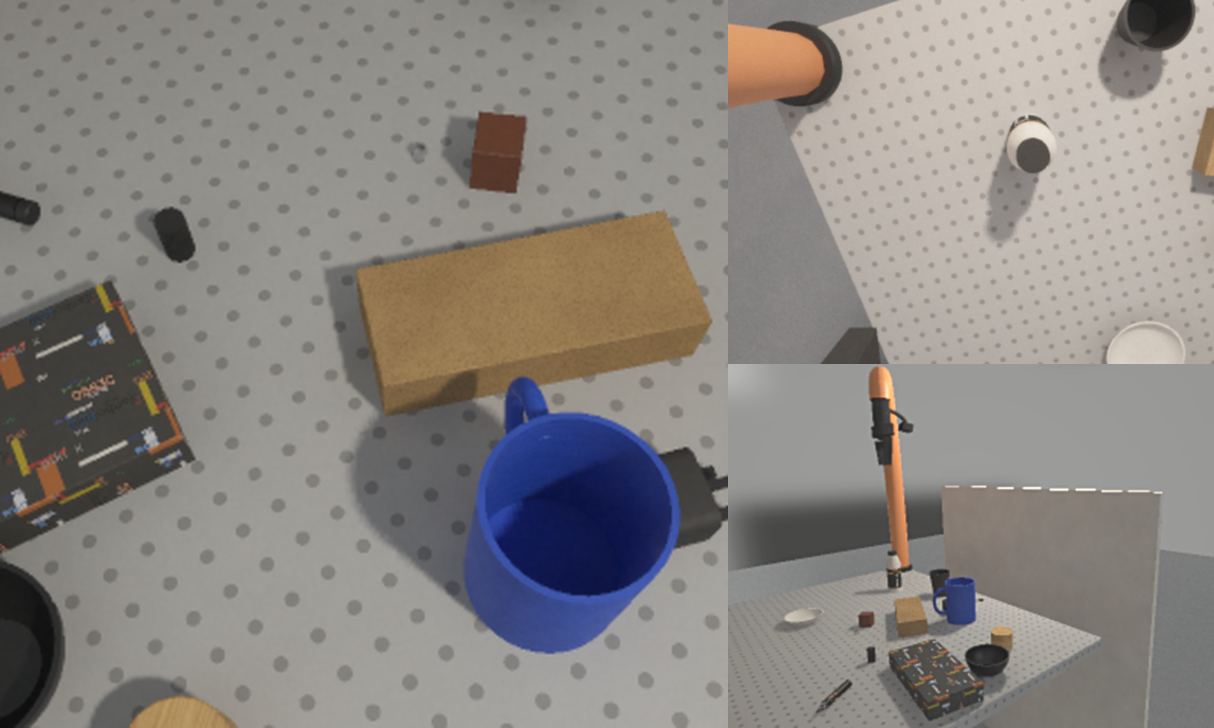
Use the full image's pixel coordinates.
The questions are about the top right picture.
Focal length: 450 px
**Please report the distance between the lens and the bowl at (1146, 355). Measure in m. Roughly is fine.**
0.57 meters

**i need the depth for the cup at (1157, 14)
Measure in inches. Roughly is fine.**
18 inches

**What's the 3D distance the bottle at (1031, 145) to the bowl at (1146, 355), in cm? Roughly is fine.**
37 centimeters

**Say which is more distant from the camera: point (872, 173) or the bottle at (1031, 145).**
Point (872, 173)

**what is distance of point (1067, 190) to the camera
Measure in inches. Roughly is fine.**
21 inches

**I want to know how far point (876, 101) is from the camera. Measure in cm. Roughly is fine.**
53 centimeters

